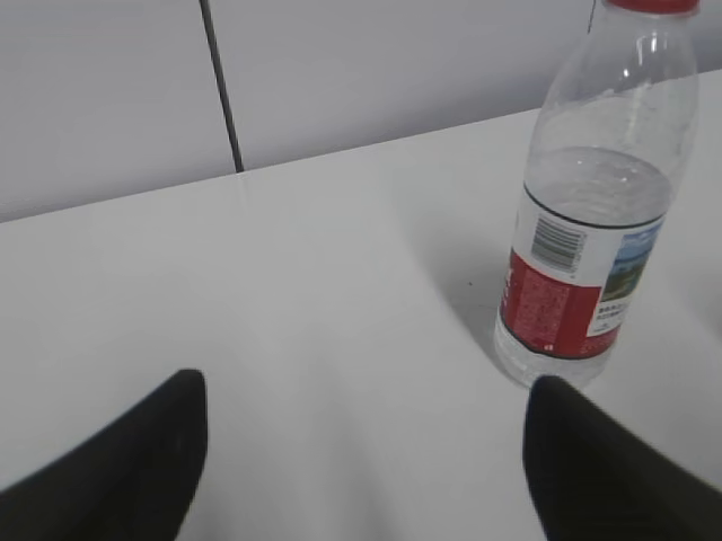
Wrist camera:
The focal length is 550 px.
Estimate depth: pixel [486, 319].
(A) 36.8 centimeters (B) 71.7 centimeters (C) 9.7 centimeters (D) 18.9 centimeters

(A)

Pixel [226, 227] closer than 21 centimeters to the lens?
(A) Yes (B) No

(B)

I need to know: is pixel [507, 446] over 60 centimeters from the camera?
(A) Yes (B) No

(B)

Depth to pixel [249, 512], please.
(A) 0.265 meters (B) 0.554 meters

(A)

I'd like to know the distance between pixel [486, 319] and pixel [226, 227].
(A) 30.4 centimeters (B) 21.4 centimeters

(B)

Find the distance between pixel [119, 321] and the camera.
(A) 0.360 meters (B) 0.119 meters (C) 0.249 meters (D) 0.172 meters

(A)

